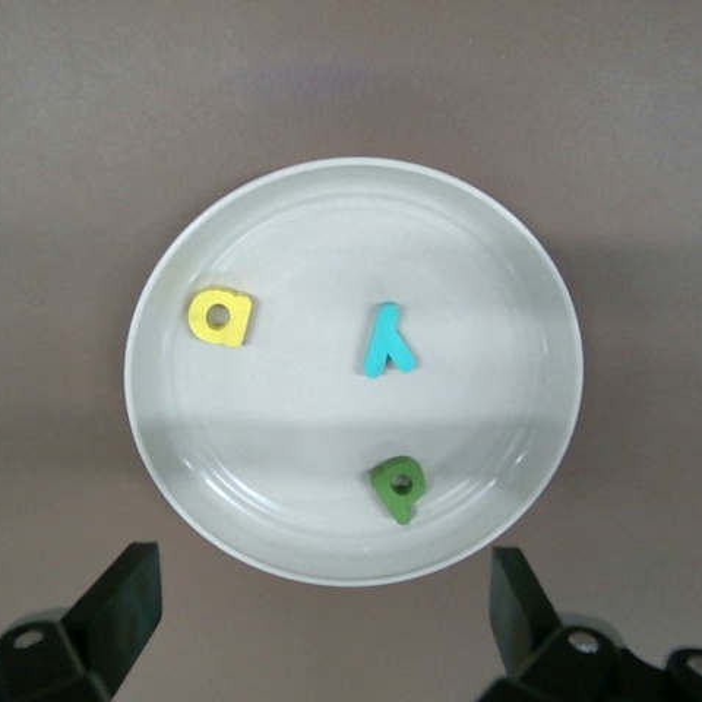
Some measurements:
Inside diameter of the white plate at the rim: 191 millimeters
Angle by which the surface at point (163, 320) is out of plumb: 44 degrees
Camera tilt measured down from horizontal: 73 degrees
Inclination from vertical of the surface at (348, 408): 89 degrees
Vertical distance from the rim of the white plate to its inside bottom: 22 millimeters
